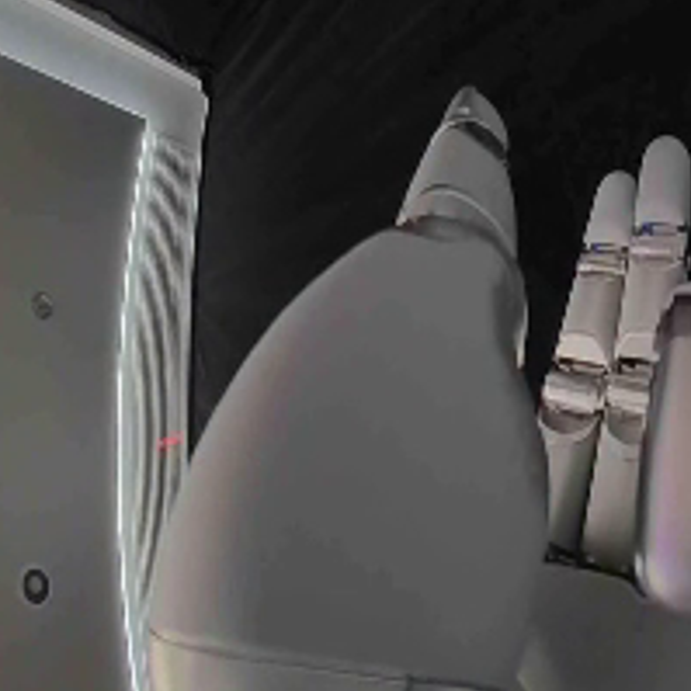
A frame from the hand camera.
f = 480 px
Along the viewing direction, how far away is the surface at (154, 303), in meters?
I'd estimate 1.430 meters.
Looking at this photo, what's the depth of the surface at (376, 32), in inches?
I'd say 32.7 inches.
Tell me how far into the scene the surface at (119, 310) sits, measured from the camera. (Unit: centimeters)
It's roughly 140.9 centimeters from the lens.
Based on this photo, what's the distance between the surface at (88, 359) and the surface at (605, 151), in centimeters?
They're about 138.2 centimeters apart.
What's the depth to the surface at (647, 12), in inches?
16.3 inches, roughly.
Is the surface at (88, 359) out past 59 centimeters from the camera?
yes
